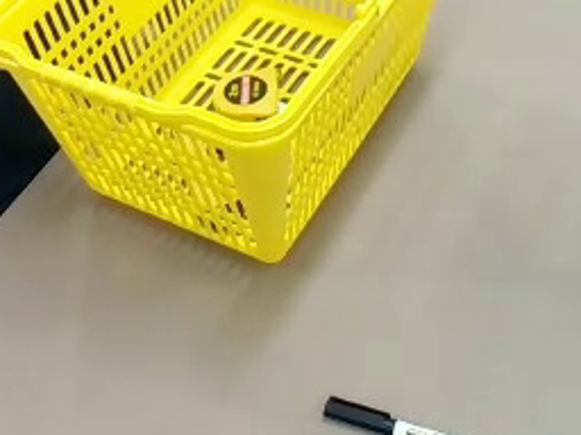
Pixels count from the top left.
Could you work out the distance between the spot at column 514, row 388 and the spot at column 273, row 80? (in inches)

Roughly 14.2 inches.

Estimate the distance between the camera and the spot at column 164, row 273. (in inches)

Roughly 25.2 inches.

Tell me the distance from the viewpoint to the spot at column 273, row 80. (in inches)

Roughly 29.6 inches.

Tell me the distance between the camera and the spot at column 402, row 325. (in inches)

Roughly 23.5 inches.

If I'm looking through this camera, how far away is the spot at column 62, row 7? (in inches)

Roughly 24.1 inches.

